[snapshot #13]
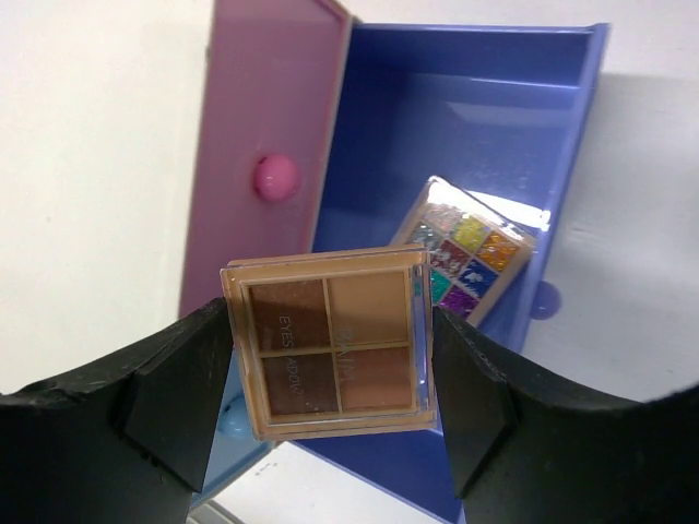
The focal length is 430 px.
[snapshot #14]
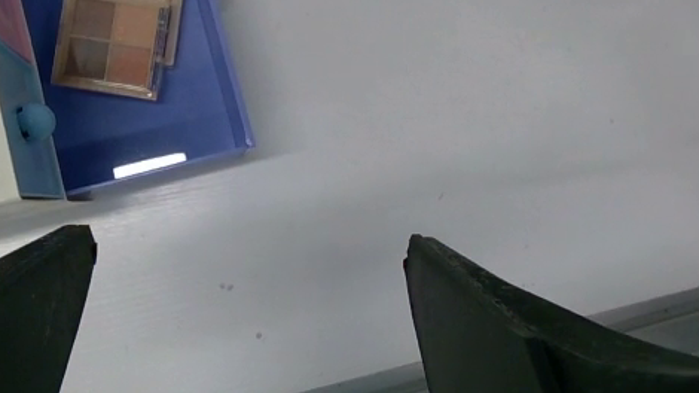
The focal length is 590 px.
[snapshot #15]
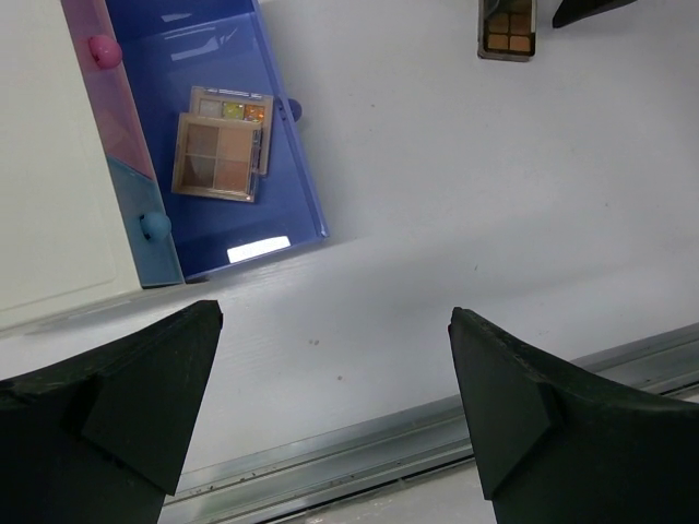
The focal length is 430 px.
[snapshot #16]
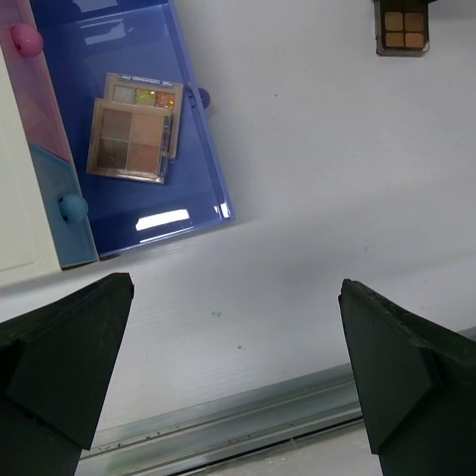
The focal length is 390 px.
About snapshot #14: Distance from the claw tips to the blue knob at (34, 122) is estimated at 17 cm.
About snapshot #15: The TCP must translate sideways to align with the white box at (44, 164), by 15 cm to the left.
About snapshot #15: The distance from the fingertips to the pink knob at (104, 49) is 23 cm.
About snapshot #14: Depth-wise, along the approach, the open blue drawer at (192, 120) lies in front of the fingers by 20 cm.
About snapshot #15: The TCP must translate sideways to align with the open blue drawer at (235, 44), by 10 cm to the left.
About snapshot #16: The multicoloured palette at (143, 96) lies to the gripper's left.
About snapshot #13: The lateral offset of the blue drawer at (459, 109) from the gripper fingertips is 7 cm to the right.
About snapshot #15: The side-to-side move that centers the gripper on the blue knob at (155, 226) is 11 cm to the left.
